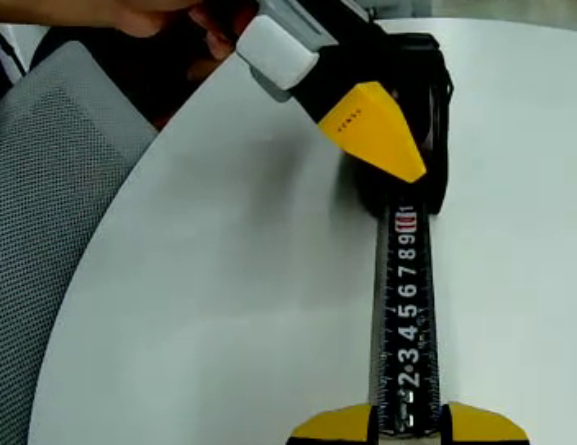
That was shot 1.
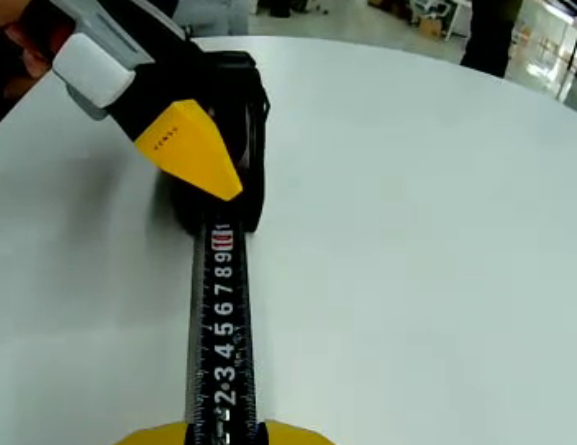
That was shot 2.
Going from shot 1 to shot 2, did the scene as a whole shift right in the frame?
No

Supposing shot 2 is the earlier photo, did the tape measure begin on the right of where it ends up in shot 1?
No

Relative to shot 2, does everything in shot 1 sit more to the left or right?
Right

